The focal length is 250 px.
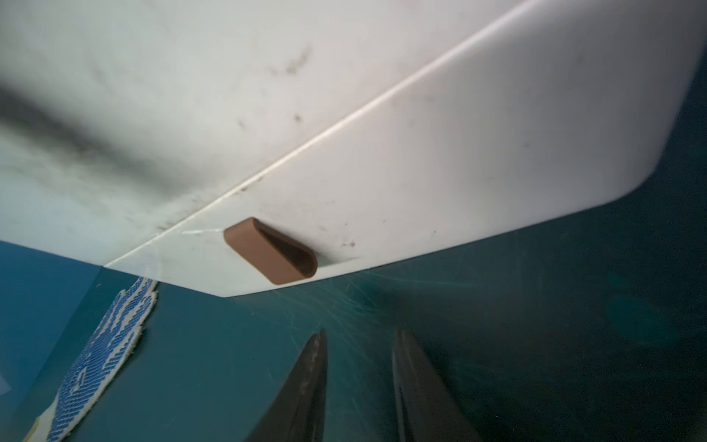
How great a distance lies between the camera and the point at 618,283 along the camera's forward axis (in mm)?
70

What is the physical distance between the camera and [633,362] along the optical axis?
0.208 feet

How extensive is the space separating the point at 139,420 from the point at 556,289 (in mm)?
282

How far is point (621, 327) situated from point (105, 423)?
0.356 m

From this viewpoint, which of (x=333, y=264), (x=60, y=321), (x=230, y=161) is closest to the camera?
(x=230, y=161)

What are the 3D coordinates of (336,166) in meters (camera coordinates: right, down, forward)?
(-0.004, -0.010, 0.061)

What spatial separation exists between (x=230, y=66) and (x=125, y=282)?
1.561ft

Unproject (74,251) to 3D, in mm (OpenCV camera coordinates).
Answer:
(-140, 19, 125)

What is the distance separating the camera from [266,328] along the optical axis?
0.149 metres

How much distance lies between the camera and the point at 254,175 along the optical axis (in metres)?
0.066

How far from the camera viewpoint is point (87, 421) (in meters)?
0.240

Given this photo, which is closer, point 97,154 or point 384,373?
point 97,154

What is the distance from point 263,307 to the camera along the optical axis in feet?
0.522

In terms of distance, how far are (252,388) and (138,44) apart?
152 mm

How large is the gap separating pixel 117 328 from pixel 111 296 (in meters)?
0.134

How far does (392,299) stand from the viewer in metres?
0.107

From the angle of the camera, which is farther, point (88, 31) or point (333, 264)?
point (333, 264)

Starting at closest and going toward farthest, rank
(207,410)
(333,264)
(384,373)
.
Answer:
(384,373) < (333,264) < (207,410)

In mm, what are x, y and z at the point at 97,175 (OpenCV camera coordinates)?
(-72, -9, 69)

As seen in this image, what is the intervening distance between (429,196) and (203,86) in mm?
59

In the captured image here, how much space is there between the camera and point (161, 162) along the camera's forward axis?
6.4 centimetres

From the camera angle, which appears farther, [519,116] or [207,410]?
[207,410]

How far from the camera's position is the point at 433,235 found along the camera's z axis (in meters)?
0.093
